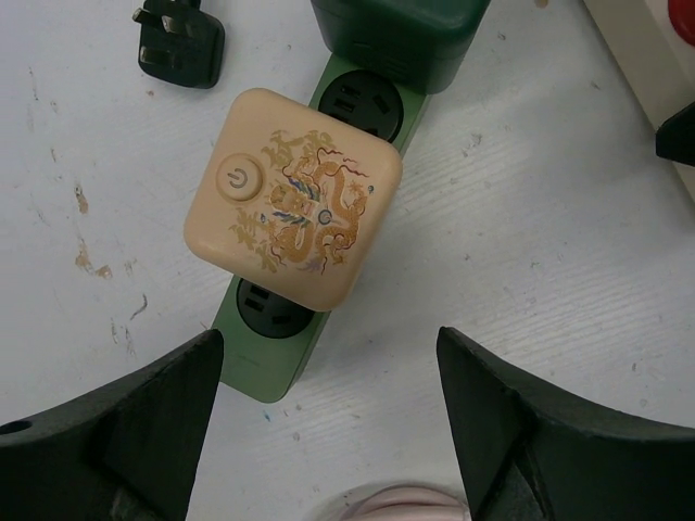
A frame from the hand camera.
Question: If the image were rotated 90 degrees clockwise, would the green socket strip at (266,347) be below or above the dark green adapter at (396,38)?
Answer: above

Question: Reading the photo row by row from the top, which of the cream square plug at (291,212) or the dark green adapter at (396,38) would you reach first?
Answer: the dark green adapter

Question: If the arm must stay on the far side of the green socket strip at (266,347) from the dark green adapter at (396,38), which side of the green socket strip at (266,347) should it be on, right or left?
Answer: left

Question: If a gradient fades the image to black at its bottom edge, which of the cream square plug at (291,212) or the dark green adapter at (396,38) would be dimmed more?
Answer: the cream square plug

